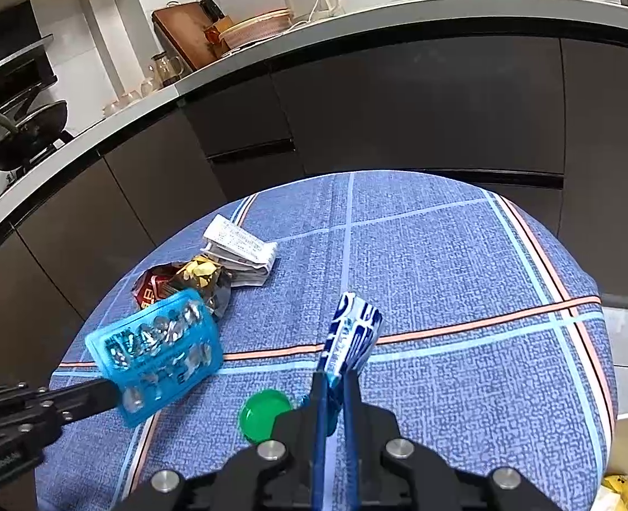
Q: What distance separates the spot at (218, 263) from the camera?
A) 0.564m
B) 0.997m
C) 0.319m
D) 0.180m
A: C
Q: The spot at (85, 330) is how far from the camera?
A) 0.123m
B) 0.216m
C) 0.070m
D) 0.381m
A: D
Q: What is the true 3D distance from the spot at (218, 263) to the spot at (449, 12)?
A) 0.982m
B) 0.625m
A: B
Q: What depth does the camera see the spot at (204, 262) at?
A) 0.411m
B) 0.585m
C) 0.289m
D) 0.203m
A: C
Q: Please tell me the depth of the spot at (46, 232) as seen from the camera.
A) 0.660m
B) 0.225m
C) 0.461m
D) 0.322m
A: A
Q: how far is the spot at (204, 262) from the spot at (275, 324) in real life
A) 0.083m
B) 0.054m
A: A
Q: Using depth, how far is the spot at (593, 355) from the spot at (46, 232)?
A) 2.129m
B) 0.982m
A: B
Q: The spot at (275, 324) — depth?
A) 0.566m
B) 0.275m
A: B
